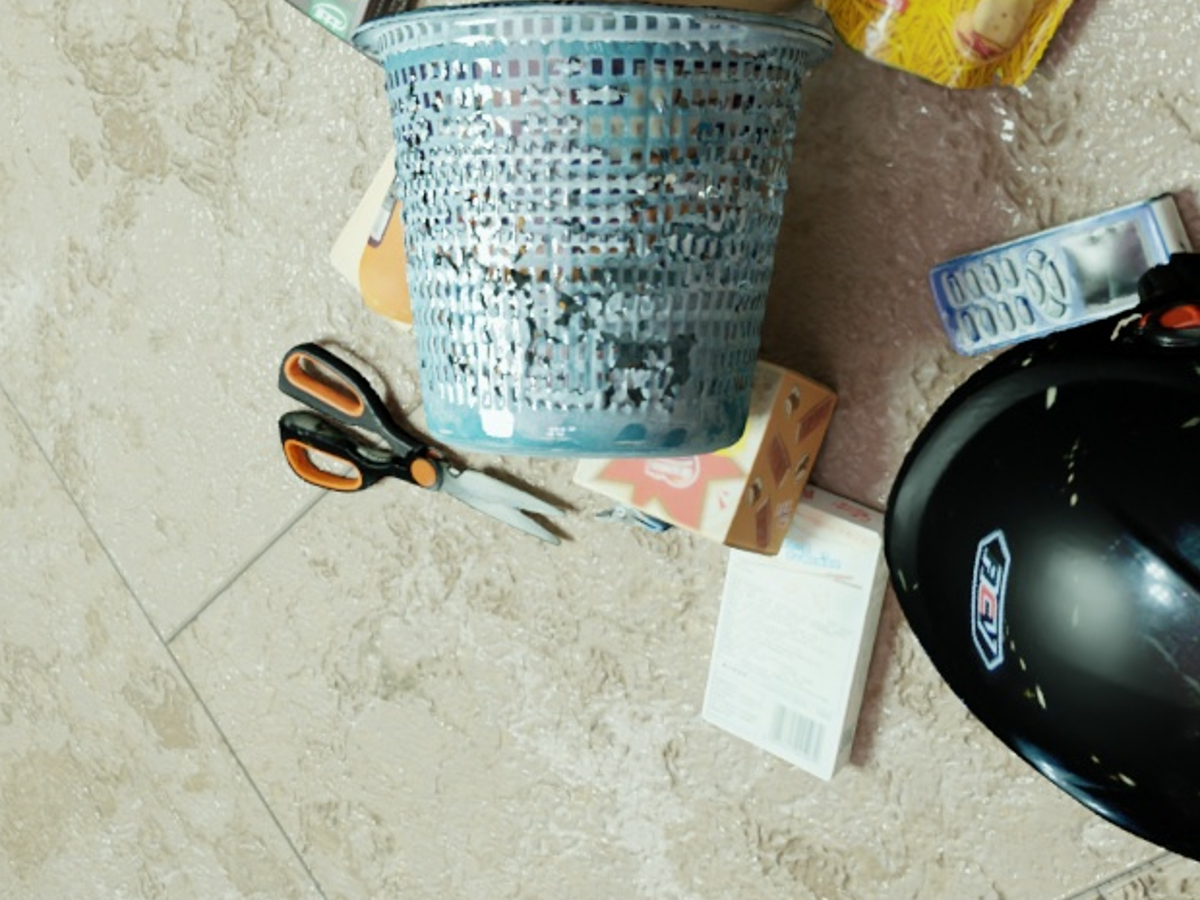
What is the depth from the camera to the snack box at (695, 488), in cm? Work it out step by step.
Opposite edges: (579, 461), (783, 543)
Actual span across the view ≈ 11.4 cm
Span in pixels = sqrt((783 - 579)^2 + (543 - 461)^2) = 220 px
Focal length ≈ 1780 px
Depth = focal length * actual span / span in pixels = 1780 * 11.4 / 220 = 92.2 cm
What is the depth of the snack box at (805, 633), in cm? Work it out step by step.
Opposite edges: (826, 490), (771, 755)
Actual span across the view ≈ 14.7 cm
Span in pixels = sqrt((826 - 771)^2 + (755 - 490)^2) = 271 px
Depth = focal length * actual span / span in pixels = 1780 * 14.7 / 271 = 96.6 cm
